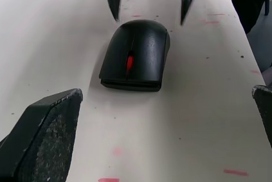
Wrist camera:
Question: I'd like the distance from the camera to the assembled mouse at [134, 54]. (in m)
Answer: 0.240 metres.

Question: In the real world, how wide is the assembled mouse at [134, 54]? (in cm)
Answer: 6.0 centimetres.

